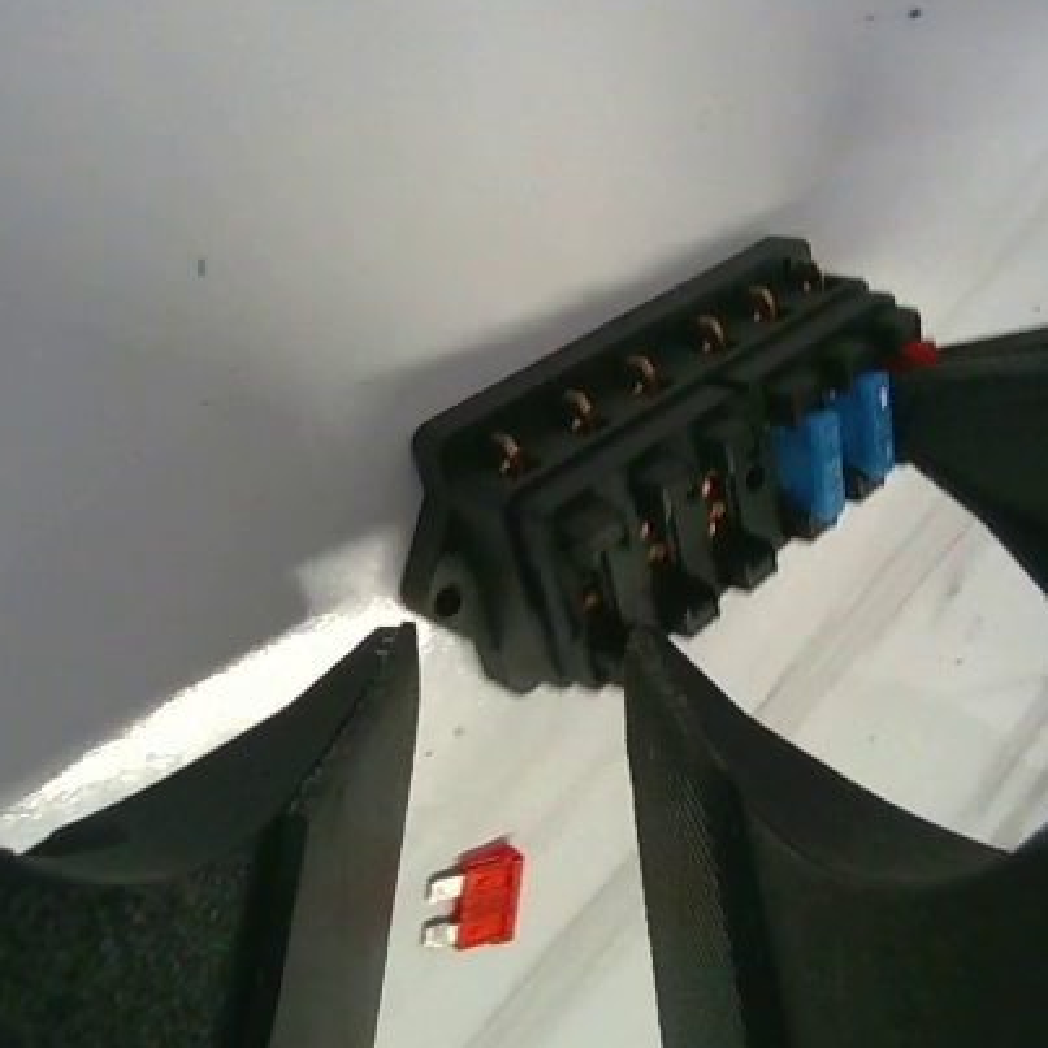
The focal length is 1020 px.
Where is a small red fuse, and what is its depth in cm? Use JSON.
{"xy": [482, 885], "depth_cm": 19.4}
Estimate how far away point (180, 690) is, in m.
0.147
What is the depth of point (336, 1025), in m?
0.093
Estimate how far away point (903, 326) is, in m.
0.182
